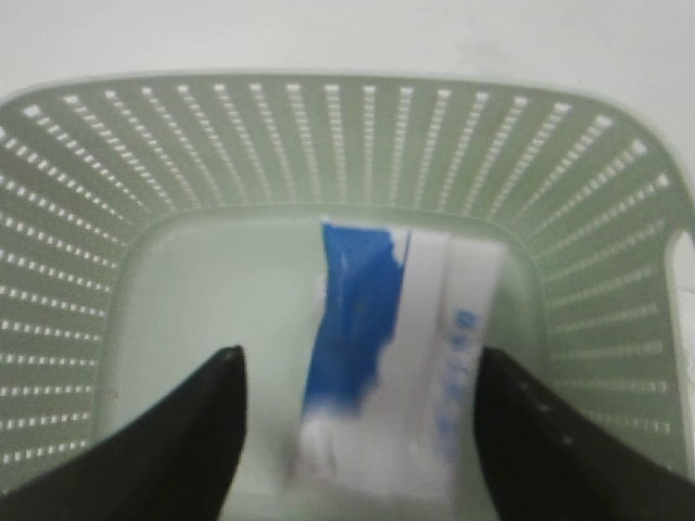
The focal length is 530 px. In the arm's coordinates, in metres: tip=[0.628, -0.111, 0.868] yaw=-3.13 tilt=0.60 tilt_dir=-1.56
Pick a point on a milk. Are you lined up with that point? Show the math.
Milk: pixel (402, 347)
Going straight down, the gripper lands at: (356, 385)
Offset right in the image ≈ 0.019 m
Offset up in the image ≈ 0.015 m
Image right, in the arm's axes = (cos(yaw), sin(yaw)) = (cos(-3.13), sin(-3.13)) = (-1.000, -0.012)
Image up, in the arm's axes = (-sin(yaw), cos(yaw)) = (0.012, -1.000)
Move = offset right × image right + offset up × image up = 0.019 × (-1.000, -0.012) + 0.015 × (0.012, -1.000) = (-0.019, -0.015) m
New position = tip + move = (0.628, -0.111) + (-0.019, -0.015) = (0.609, -0.126) m
Distance to move = √((-0.019)² + (-0.015)²) = 0.024 m
Lined up (within 0.02 m)? 0.024 ≥ 0.02, so no
